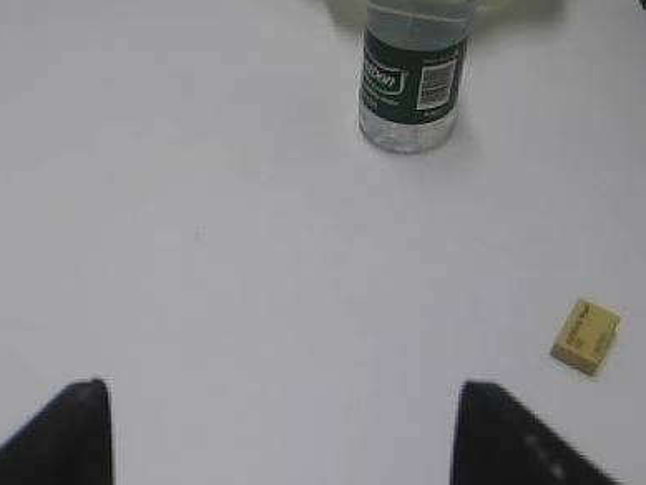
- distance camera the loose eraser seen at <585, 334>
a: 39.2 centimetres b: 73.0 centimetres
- a: 39.2 centimetres
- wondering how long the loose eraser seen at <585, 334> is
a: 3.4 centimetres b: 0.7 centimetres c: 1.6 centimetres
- a: 3.4 centimetres
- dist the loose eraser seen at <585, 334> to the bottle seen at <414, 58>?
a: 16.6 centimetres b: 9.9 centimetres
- a: 16.6 centimetres
